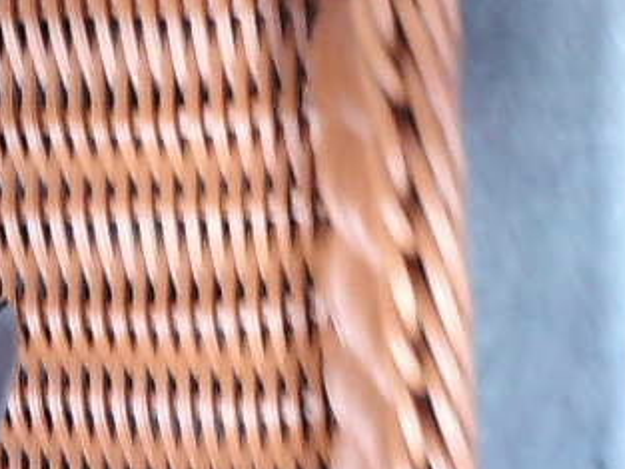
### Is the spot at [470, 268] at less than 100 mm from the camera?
No

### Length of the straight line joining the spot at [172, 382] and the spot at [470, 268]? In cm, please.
7.3 cm

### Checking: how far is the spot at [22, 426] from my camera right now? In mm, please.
222 mm

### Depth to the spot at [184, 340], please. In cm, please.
20.7 cm

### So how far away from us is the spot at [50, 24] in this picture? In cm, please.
19.3 cm

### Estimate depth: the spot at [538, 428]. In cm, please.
20.8 cm

